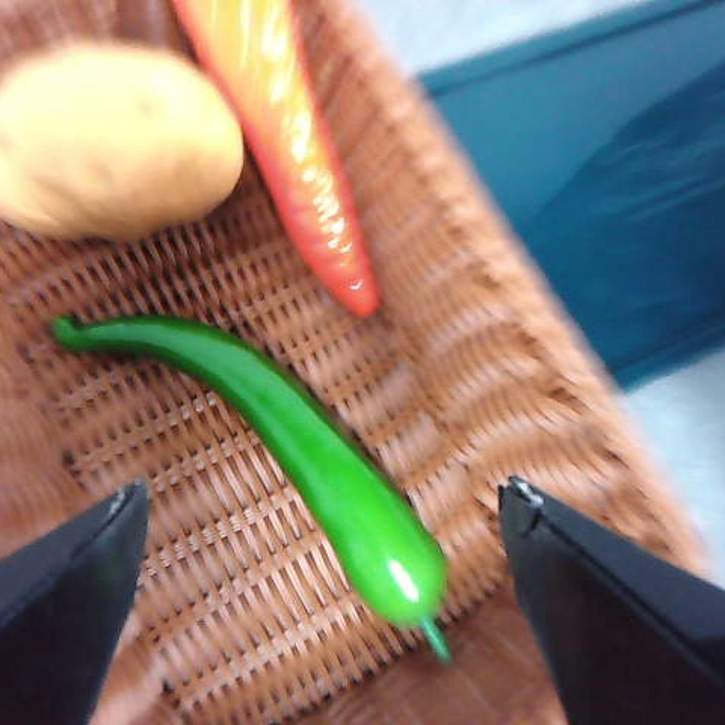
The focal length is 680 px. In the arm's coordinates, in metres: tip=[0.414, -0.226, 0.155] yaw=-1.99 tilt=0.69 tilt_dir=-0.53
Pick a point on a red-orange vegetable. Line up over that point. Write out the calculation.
Red-orange vegetable: at (287, 136)
Spot straight below the gripper: (298, 544)
Gap right in the image ≈ -0.007 m
Gap up in the image ≈ 0.143 m
Image right, in the arm's axes = (cos(yaw), sin(yaw)) = (cos(-1.99), sin(-1.99)) = (-0.407, -0.913)
Image up, in the arm's axes = (-sin(yaw), cos(yaw)) = (0.913, -0.407)
Move = gap right * image right + gap up * image up = -0.007 * (-0.407, -0.913) + 0.143 * (0.913, -0.407) = (0.133, -0.052) m
Goal = tip + move = (0.414, -0.226) + (0.133, -0.052) = (0.547, -0.278) m
Length of the move = sqrt(0.133^2 + (-0.052)^2) = 0.143 m
Lined up already (within 0.02 m)? 0.143 >= 0.02, so no
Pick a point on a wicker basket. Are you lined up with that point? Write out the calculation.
Wicker basket: at (497, 393)
Spot straight below the gripper: (298, 544)
Gap right in the image ≈ 0.069 m
Gap up in the image ≈ 0.051 m
Image right, in the arm's axes = (cos(yaw), sin(yaw)) = (cos(-1.99), sin(-1.99)) = (-0.407, -0.913)
Image up, in the arm's axes = (-sin(yaw), cos(yaw)) = (0.913, -0.407)
Move = gap right * image right + gap up * image up = 0.069 * (-0.407, -0.913) + 0.051 * (0.913, -0.407) = (0.018, -0.084) m
Goal = tip + move = (0.414, -0.226) + (0.018, -0.084) = (0.432, -0.310) m
Length of the move = sqrt(0.018^2 + (-0.084)^2) = 0.086 m
Lined up (within 0.02 m)? 0.086 >= 0.02, so no
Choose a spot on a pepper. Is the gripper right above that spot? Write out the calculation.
Pepper: at (287, 438)
Spot straight below the gripper: (298, 544)
Gap right in the image ≈ -0.005 m
Gap up in the image ≈ 0.033 m
Image right, in the arm's axes = (cos(yaw), sin(yaw)) = (cos(-1.99), sin(-1.99)) = (-0.407, -0.913)
Image up, in the arm's axes = (-sin(yaw), cos(yaw)) = (0.913, -0.407)
Move = gap right * image right + gap up * image up = -0.005 * (-0.407, -0.913) + 0.033 * (0.913, -0.407) = (0.032, -0.009) m
Goal = tip + move = (0.414, -0.226) + (0.032, -0.009) = (0.446, -0.235) m
Length of the move = sqrt(0.032^2 + (-0.009)^2) = 0.033 m
Lined up (within 0.02 m)? 0.033 >= 0.02, so no
